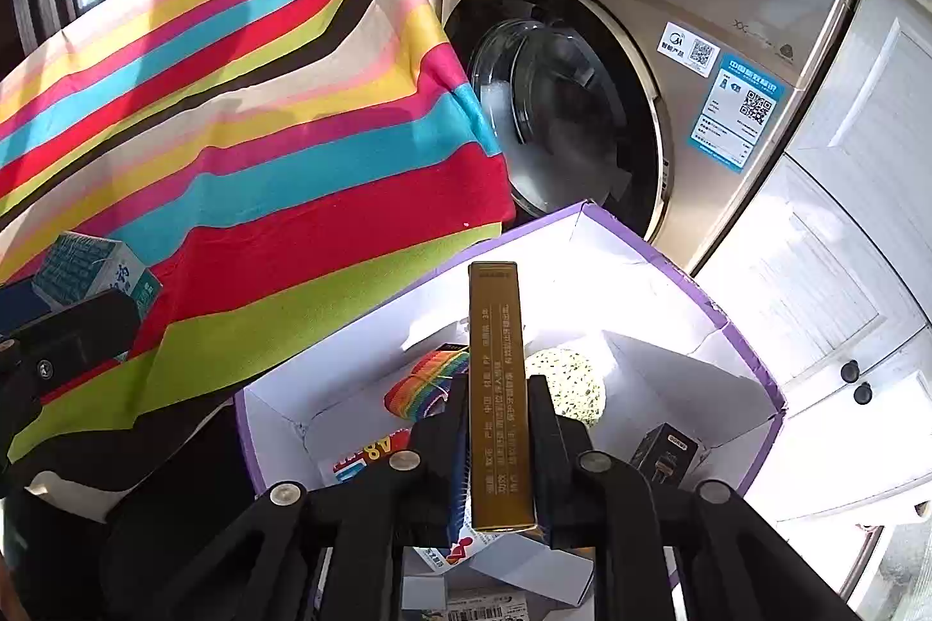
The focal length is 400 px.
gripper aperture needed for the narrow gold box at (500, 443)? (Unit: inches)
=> 0.6 inches
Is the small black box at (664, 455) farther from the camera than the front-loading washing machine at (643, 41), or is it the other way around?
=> the front-loading washing machine
